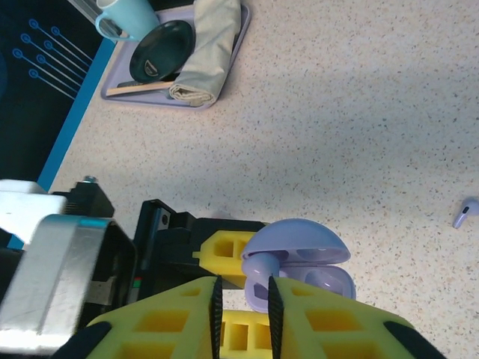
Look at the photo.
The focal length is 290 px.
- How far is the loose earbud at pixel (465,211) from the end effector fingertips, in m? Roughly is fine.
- 0.29 m
